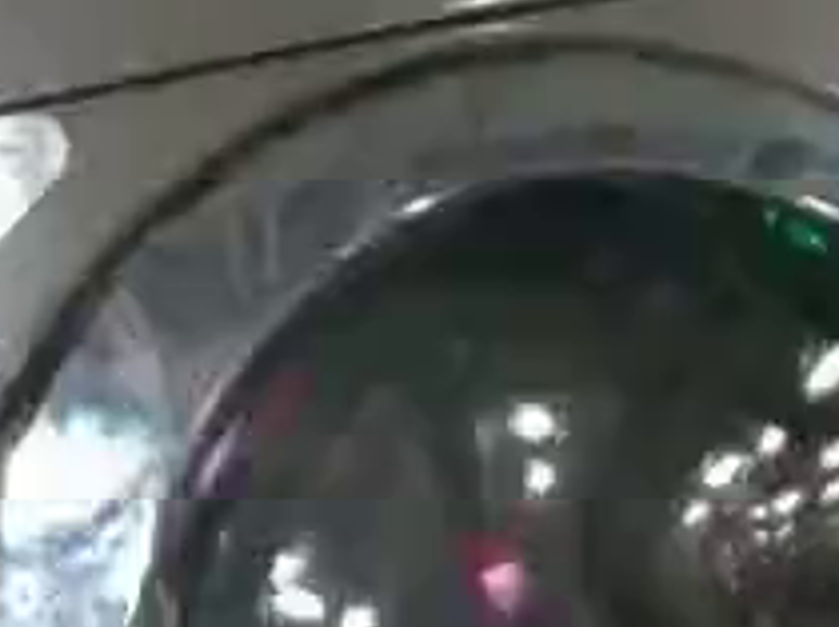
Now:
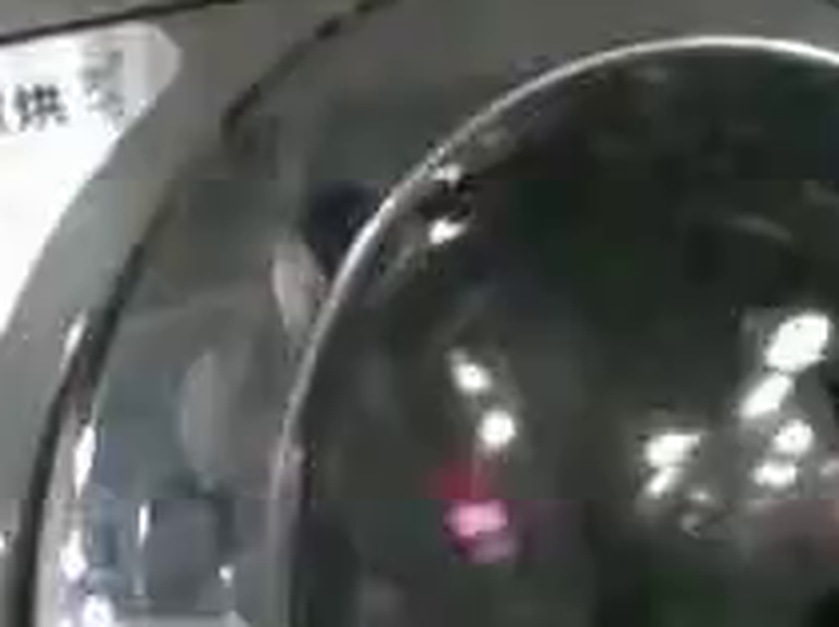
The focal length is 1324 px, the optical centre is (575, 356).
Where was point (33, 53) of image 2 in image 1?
out of view
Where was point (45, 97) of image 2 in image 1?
out of view
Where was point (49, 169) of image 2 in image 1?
out of view
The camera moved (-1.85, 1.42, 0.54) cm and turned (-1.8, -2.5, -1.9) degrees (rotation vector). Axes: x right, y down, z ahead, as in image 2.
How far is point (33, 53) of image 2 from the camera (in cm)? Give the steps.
In image 1: out of view, so can't triangulate
Estimated depth ≈ 55.4 cm
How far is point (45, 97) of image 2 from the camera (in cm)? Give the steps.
In image 1: out of view, so can't triangulate
Estimated depth ≈ 55.0 cm
